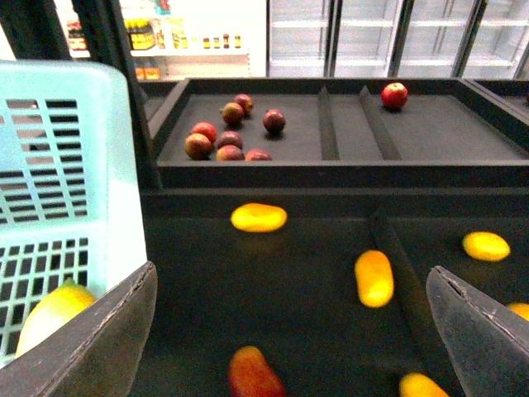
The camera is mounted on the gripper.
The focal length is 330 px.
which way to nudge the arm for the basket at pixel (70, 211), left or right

Left.

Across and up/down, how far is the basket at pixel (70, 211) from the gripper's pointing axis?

8.9 inches left; 4.8 inches down.

